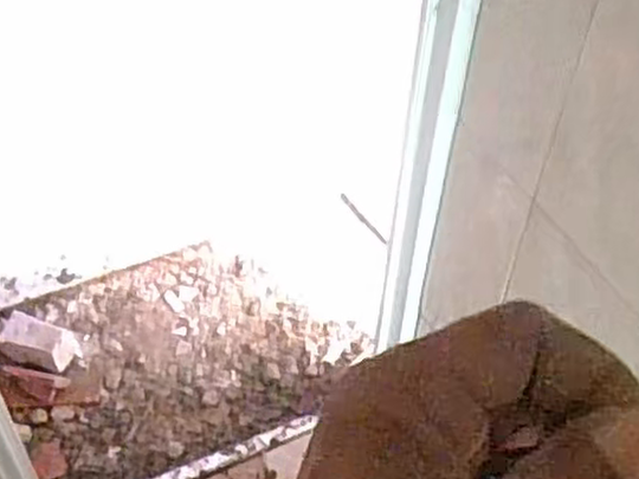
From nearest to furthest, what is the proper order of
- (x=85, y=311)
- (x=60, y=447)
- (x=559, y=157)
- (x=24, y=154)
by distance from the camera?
(x=559, y=157) < (x=60, y=447) < (x=85, y=311) < (x=24, y=154)

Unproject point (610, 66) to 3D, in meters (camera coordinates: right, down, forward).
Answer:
(0.265, -0.158, 0.802)

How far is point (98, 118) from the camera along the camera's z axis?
79.21 inches

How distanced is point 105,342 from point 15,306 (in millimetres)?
189

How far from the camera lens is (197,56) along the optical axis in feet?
7.249

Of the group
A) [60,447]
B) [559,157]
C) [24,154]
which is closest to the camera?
[559,157]

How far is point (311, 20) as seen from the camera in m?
2.227

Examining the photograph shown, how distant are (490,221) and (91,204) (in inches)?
40.43

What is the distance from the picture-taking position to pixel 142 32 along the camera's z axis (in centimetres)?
223.1

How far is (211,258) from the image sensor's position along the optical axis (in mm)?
1806

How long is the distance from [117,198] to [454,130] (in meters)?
0.974

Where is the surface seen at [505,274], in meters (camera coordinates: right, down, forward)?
(0.225, 0.043, 1.059)

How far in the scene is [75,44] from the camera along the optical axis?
2.189 metres

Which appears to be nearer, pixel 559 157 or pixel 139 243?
pixel 559 157

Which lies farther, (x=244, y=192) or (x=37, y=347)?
(x=244, y=192)

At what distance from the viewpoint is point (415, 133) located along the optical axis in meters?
1.129

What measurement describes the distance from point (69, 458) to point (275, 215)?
0.673 metres

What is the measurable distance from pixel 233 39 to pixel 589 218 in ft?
4.976

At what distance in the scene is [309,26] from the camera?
222.4 cm

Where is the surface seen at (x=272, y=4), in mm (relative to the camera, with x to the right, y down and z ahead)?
(-122, -613, 2253)

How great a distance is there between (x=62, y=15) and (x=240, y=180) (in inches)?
28.97

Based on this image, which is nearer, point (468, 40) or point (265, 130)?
point (468, 40)

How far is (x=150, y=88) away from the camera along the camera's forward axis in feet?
6.949
